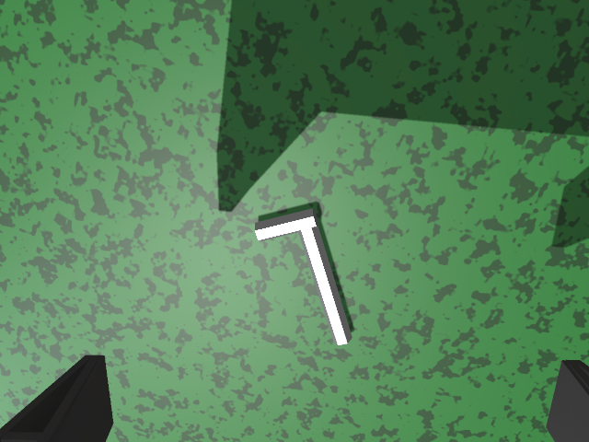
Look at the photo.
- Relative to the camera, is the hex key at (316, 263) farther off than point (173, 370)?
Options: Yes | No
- No
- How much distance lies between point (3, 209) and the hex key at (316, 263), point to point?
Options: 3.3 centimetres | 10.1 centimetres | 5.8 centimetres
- 10.1 centimetres
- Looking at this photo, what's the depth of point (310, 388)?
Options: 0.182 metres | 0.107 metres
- 0.182 metres
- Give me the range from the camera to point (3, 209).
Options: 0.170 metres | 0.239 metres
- 0.170 metres
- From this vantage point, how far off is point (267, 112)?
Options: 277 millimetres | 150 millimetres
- 150 millimetres
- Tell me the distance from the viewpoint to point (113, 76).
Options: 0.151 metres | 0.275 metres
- 0.151 metres
